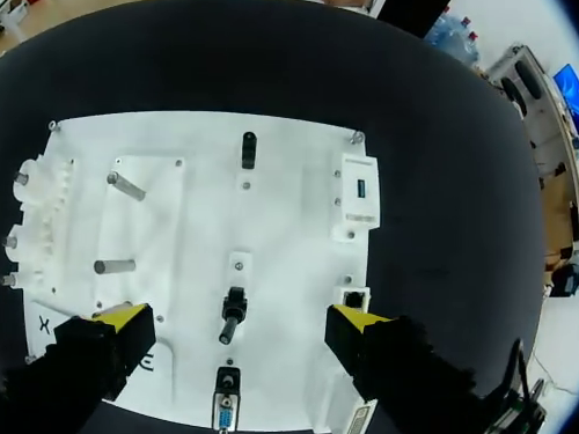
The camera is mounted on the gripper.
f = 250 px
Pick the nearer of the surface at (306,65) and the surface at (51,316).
The surface at (51,316).

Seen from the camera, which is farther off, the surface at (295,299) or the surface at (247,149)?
The surface at (295,299).

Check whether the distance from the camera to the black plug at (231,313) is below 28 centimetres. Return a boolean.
True

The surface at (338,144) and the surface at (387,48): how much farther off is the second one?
About 4.7 centimetres.

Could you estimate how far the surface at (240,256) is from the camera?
About 15.7 centimetres.

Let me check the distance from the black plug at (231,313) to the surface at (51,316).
About 16.6 centimetres.

